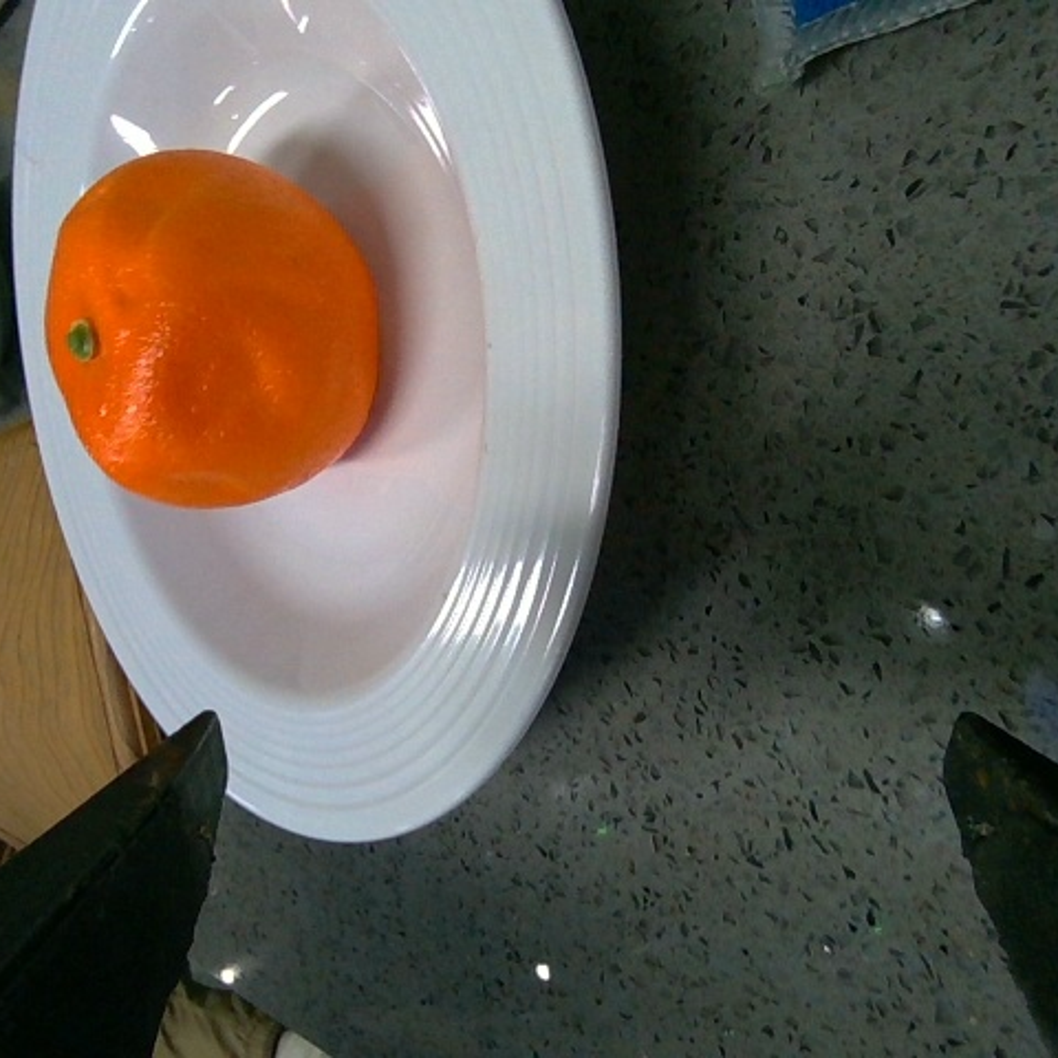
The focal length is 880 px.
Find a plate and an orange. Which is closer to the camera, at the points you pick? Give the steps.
Plate: pixel (373, 622), depth: about 19.9 cm
Orange: pixel (212, 298), depth: about 15.7 cm
Compare the depths: 15.7 < 19.9
Answer: orange
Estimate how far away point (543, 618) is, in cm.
13.9
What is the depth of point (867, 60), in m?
0.122
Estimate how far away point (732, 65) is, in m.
0.135
